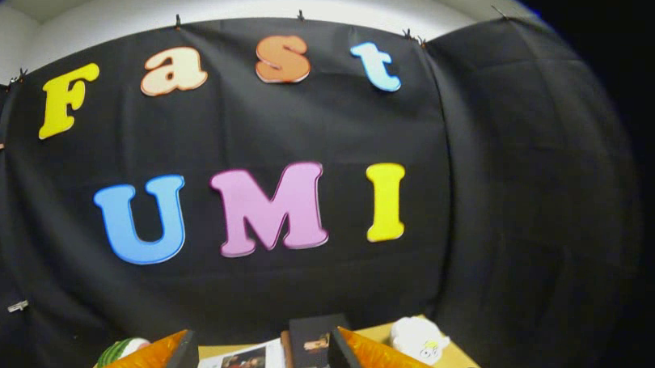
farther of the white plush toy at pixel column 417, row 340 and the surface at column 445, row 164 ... The surface at column 445, row 164.
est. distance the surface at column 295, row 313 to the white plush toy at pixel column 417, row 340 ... 468 mm.
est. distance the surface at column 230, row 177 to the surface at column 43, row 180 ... 731 mm.
